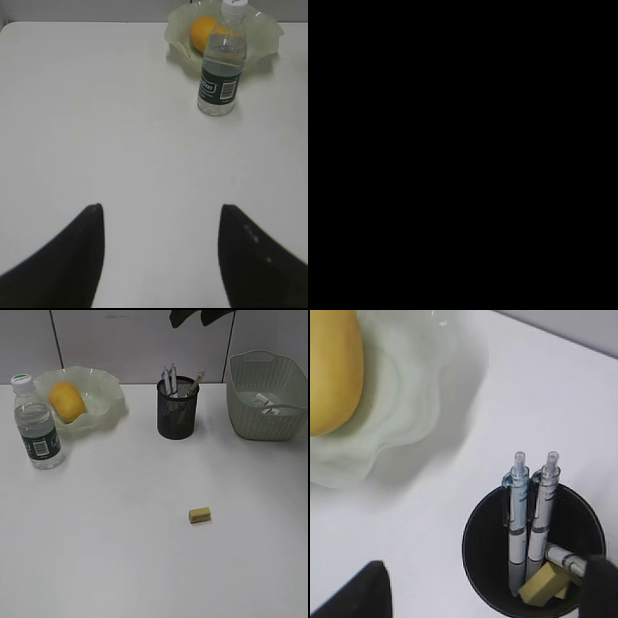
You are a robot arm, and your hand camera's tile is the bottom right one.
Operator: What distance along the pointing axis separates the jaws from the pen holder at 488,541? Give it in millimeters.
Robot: 143 mm
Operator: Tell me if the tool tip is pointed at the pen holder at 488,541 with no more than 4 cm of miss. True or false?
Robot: false
